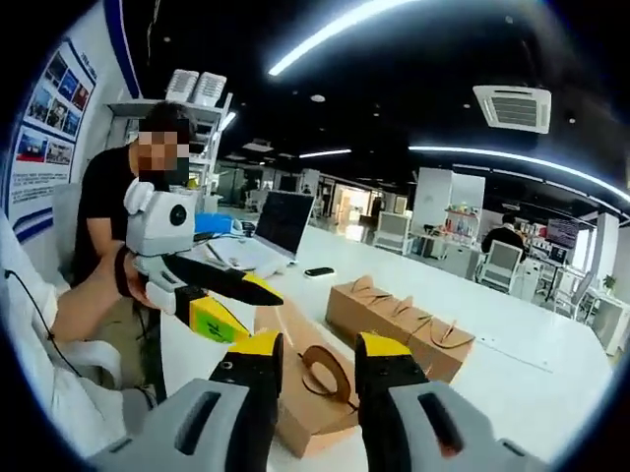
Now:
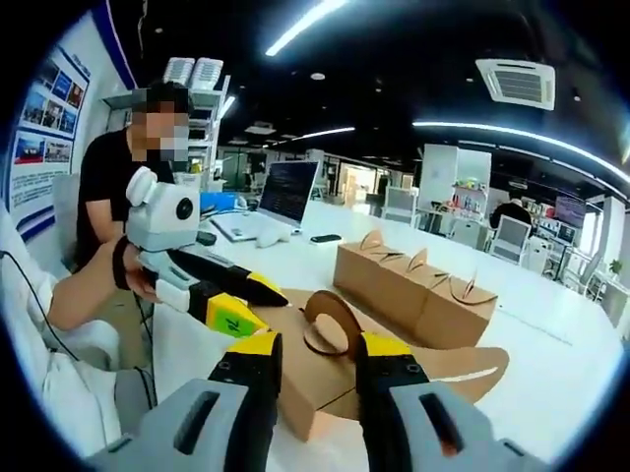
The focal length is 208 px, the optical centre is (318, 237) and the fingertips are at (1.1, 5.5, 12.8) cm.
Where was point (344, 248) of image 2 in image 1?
[336, 290]
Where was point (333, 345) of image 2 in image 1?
[326, 387]
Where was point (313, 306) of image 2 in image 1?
[310, 356]
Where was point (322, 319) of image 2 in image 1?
[317, 366]
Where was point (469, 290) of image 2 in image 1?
[448, 333]
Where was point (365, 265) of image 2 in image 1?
[355, 308]
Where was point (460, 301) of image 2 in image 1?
[438, 345]
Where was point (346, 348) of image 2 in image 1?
[335, 390]
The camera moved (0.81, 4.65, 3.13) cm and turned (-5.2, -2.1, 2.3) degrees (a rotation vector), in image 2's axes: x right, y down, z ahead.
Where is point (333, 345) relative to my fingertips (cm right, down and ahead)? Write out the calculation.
Same point in image 1: (326, 387)
Lens distortion: too large to triangulate
Estimated depth ≈ 13.9 cm
Right of the camera ≈ 1.1 cm
Down from the camera ≈ 8.1 cm
From the fingertips = (right, down, depth) - fingertips = (1.1, 8.1, 13.9) - (1.1, 5.5, 12.8) = (0.0, 2.6, 1.1) cm
Is that point where the fingertips would close? no
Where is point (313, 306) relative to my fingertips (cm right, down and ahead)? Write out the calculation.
Same point in image 1: (310, 356)
Lens distortion: too large to triangulate
Estimated depth ≈ 16.3 cm
Right of the camera ≈ -0.4 cm
Down from the camera ≈ 5.6 cm
From the fingertips = (right, down, depth) - fingertips = (-0.4, 5.6, 16.3) - (1.1, 5.5, 12.8) = (-1.5, 0.1, 3.5) cm
Is that point where the fingertips would close? no
